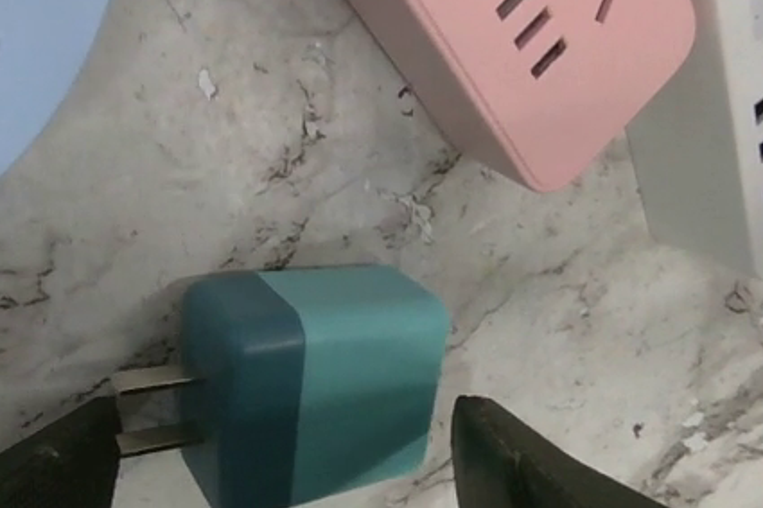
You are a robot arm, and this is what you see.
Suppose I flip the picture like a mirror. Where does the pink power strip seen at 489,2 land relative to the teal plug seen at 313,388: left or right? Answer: left
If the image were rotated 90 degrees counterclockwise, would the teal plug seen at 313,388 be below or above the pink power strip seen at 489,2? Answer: below
